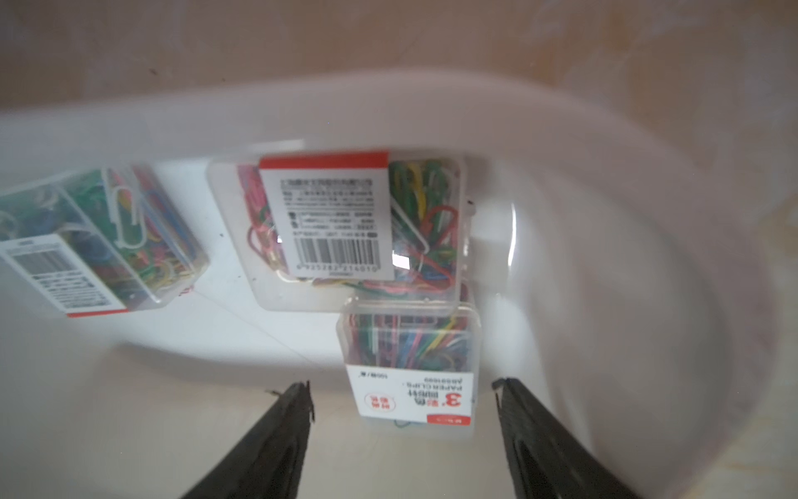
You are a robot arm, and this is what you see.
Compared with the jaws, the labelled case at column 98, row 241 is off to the left.
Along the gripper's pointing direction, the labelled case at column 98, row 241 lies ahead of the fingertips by 2.5cm.
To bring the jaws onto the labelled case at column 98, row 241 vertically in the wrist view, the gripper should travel 4.5cm up.
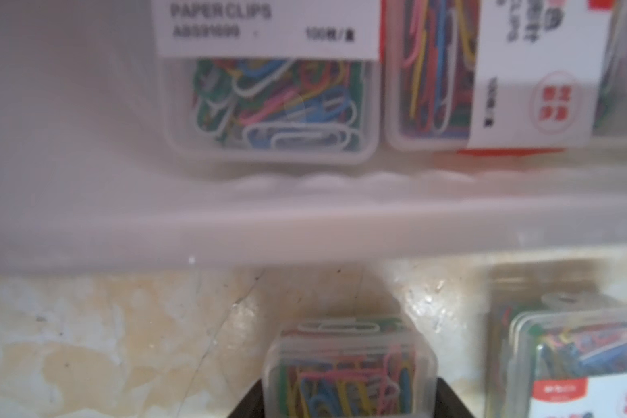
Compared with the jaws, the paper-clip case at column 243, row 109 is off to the left.
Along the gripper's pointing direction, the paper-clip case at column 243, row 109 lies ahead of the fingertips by 0.9cm.
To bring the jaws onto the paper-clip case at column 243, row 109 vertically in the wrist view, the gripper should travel 8.5cm up.
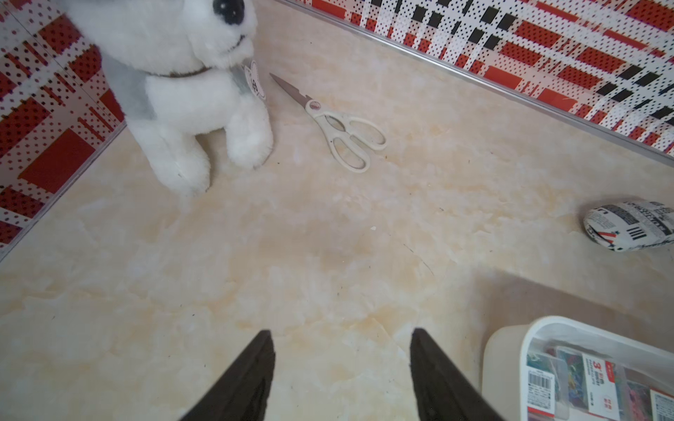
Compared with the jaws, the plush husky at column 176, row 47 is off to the left.
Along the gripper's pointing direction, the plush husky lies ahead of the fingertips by 11.7cm.
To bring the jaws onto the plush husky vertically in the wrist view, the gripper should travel 10.6cm up.
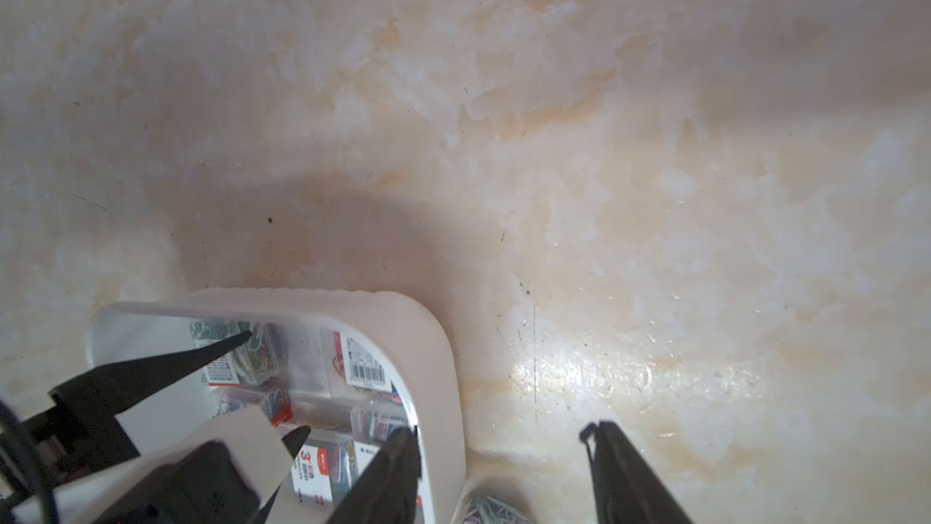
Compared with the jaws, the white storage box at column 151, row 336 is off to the left.
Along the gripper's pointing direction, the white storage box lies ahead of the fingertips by 14.7cm.
